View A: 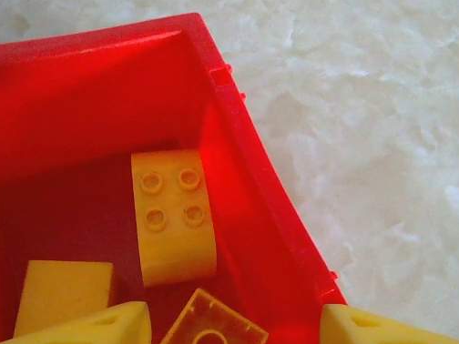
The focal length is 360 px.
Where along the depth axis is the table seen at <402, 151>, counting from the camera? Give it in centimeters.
Roughly 23.6 centimeters from the viewpoint.
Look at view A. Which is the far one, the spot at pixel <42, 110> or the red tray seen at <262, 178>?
The spot at pixel <42, 110> is deeper.
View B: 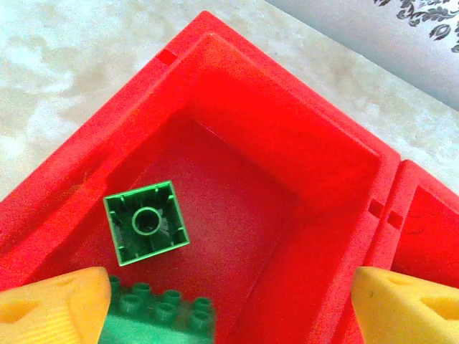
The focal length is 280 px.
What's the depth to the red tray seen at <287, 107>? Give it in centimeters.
14.2 centimeters or so.
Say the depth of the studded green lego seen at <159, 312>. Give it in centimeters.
That's 12.1 centimeters.
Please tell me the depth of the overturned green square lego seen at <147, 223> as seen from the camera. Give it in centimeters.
Roughly 14.3 centimeters from the viewpoint.
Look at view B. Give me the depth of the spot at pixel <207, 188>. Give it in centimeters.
Around 18.6 centimeters.
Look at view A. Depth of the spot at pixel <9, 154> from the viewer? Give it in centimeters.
Its depth is about 16.4 centimeters.
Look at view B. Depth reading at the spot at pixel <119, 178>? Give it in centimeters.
Somewhere near 14.7 centimeters.
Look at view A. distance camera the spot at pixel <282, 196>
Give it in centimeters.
Maybe 12.0 centimeters.
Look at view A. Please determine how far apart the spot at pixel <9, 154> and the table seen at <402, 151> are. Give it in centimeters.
It's about 22.7 centimeters.
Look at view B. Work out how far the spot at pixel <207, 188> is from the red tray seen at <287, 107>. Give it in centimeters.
Estimated: 7.5 centimeters.
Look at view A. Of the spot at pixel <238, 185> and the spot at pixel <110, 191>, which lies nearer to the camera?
Looks like the spot at pixel <238, 185>.
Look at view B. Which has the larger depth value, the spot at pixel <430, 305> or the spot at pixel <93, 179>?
I think the spot at pixel <93, 179>.
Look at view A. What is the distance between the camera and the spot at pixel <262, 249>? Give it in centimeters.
That's 13.3 centimeters.
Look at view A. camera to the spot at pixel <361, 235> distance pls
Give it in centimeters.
Estimated at 20.5 centimeters.
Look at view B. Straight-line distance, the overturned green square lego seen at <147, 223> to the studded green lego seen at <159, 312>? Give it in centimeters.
roughly 4.3 centimeters
